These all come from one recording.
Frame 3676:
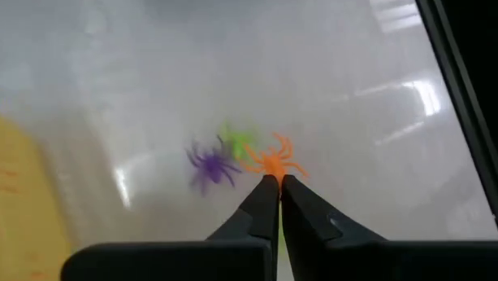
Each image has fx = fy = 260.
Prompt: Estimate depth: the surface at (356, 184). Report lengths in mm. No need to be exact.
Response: 163 mm

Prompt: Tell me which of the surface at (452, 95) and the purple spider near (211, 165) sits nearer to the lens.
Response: The purple spider near (211, 165)

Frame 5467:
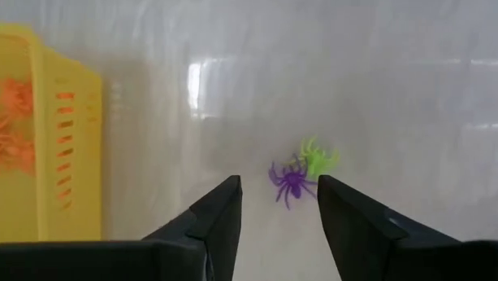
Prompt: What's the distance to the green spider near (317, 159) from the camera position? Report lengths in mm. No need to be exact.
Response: 151 mm

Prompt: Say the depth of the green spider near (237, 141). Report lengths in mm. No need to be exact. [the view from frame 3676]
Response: 153 mm

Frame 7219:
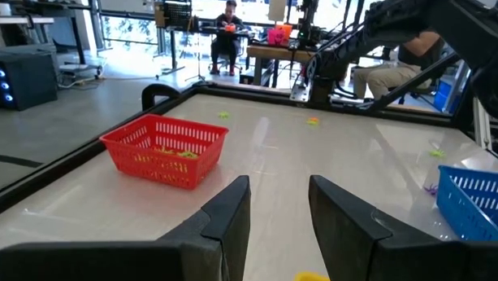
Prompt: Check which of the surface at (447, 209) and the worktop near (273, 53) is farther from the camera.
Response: The worktop near (273, 53)

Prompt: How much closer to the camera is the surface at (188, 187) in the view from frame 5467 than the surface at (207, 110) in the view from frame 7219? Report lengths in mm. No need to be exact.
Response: 496 mm

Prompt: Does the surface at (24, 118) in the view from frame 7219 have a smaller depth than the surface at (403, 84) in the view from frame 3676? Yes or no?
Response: No

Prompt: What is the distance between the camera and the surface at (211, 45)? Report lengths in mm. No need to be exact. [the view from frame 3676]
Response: 166 mm

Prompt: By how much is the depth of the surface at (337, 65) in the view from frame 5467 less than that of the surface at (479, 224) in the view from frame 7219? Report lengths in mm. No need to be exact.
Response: 125 mm

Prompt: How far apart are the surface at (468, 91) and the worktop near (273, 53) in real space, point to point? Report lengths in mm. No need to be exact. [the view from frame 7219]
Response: 1274 mm

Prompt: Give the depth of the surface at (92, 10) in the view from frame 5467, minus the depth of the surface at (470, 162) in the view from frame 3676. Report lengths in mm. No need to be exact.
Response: -46 mm

